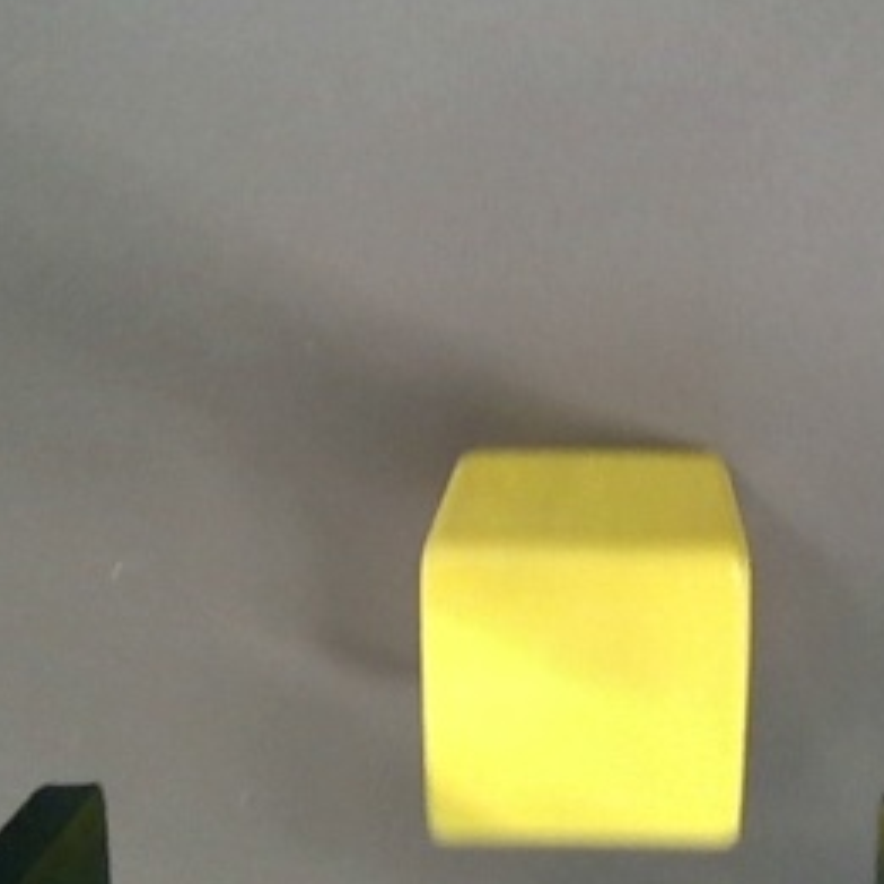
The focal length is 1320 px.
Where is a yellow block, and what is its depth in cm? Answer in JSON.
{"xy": [587, 574], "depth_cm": 19.4}
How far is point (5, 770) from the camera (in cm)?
25.8
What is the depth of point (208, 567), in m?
0.247
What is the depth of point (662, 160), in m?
0.229
